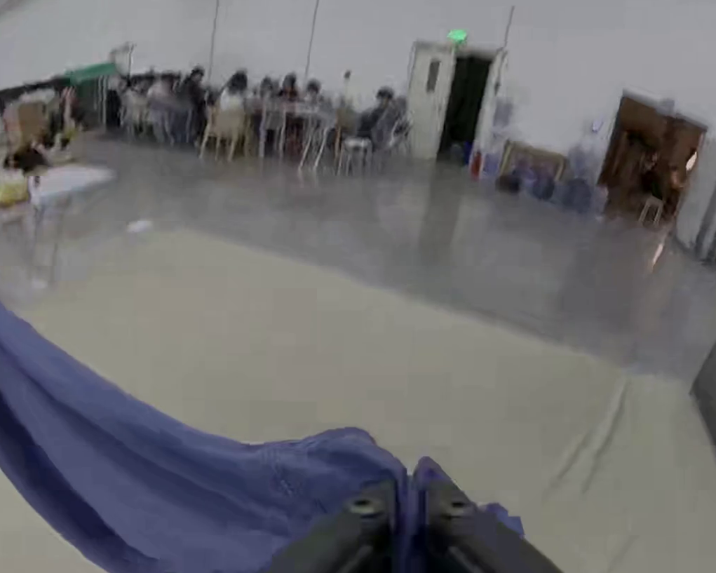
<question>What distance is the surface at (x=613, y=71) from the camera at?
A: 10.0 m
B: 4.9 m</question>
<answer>B</answer>
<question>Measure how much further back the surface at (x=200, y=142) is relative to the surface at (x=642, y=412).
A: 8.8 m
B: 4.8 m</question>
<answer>B</answer>
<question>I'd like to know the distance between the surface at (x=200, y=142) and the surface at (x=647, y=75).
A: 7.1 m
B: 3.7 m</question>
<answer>A</answer>
